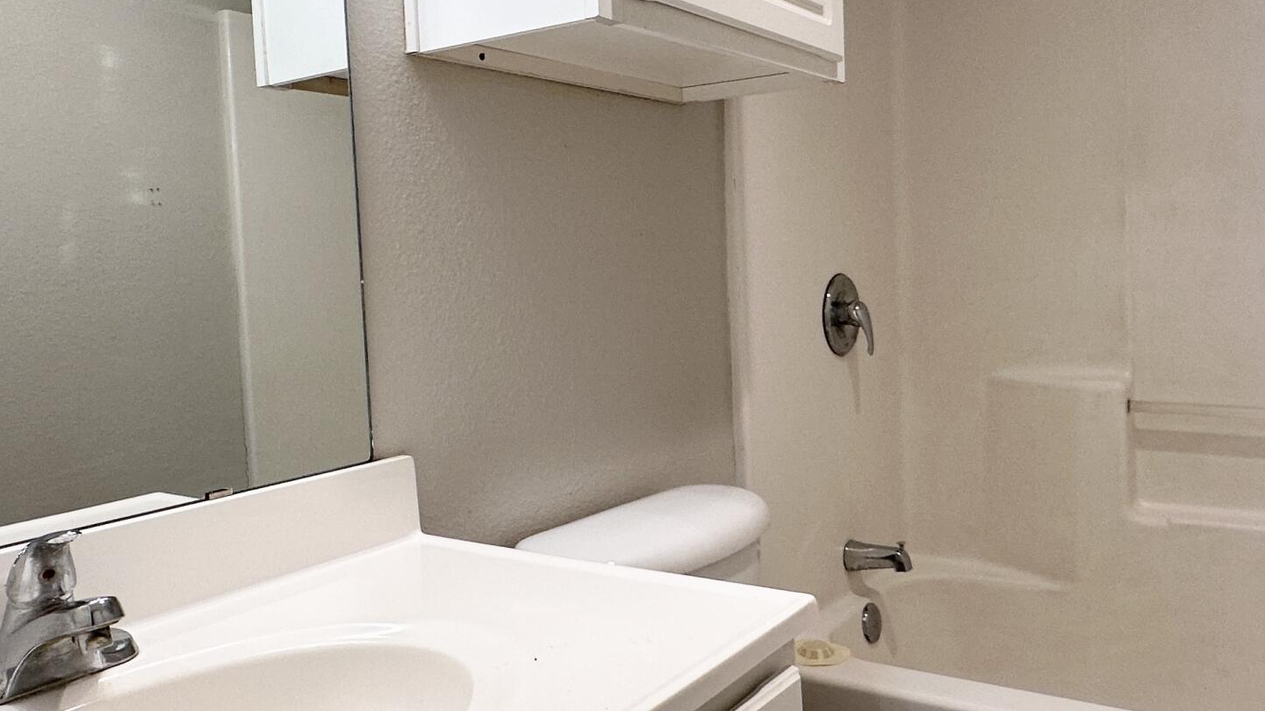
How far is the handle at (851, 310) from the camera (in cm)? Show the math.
Edge pixels: (833, 273), (844, 357)
Actual size ≈ 18.0 cm
Size in pixels = √((844 − 833)² + (357 − 273)²) = 85 px
Focal length ≈ 1060 px
Depth = focal length × actual size / size in pixels = 1060 × 18.0 / 85 = 224.5 cm
